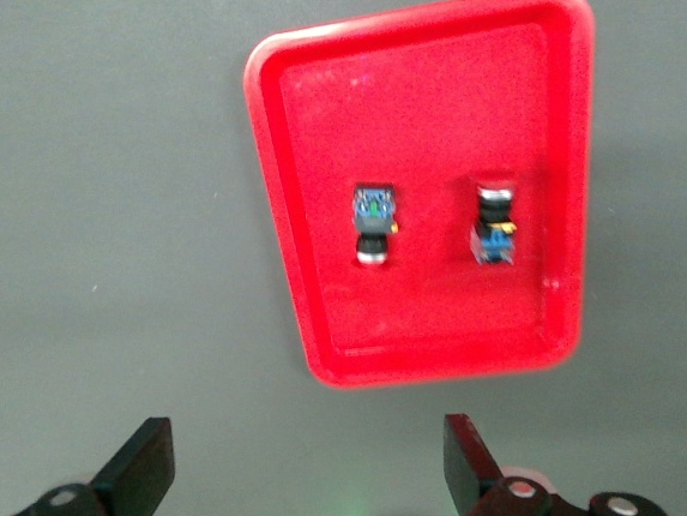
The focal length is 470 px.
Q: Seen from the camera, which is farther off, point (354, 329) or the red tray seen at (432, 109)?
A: point (354, 329)
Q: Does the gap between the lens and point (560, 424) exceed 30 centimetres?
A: yep
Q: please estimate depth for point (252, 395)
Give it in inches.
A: 20.5
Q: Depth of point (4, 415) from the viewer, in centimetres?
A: 54.6
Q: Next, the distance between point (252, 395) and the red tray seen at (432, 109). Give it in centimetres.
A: 35.4
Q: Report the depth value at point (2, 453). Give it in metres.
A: 0.570
